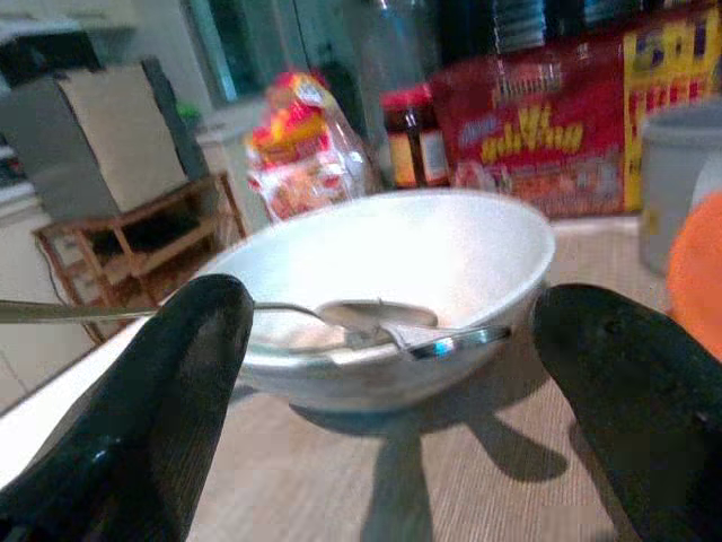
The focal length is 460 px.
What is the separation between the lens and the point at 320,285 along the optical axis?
0.270m

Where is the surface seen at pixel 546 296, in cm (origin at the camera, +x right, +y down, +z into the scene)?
(4.0, 0.7, 9.6)

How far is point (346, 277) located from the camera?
27.5 centimetres

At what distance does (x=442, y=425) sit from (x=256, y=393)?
0.099 metres

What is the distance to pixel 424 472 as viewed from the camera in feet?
0.549

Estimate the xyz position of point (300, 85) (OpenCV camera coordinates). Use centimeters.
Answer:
(-5.1, -15.6, 40.1)

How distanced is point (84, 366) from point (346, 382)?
247 millimetres

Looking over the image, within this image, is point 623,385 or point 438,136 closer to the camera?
point 623,385

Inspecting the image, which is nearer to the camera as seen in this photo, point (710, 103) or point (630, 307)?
point (630, 307)

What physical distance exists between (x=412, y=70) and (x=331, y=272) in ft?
0.938

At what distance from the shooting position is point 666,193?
8.90 inches

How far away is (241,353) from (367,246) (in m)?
0.188

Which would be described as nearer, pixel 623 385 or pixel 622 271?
pixel 623 385

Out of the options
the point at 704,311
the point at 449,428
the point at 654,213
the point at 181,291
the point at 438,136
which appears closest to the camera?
the point at 181,291

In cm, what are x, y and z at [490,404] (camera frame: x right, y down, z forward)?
(5.5, 5.9, 19.0)

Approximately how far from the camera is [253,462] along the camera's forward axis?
0.627ft

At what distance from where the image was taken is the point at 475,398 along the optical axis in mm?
195

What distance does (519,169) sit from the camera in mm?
342

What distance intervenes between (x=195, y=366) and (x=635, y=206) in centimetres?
33.7

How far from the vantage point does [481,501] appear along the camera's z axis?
152 millimetres

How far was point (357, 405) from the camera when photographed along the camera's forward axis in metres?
0.168

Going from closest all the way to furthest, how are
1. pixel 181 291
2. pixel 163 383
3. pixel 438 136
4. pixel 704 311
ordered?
pixel 163 383 < pixel 181 291 < pixel 704 311 < pixel 438 136

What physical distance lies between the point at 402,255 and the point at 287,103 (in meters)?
0.206
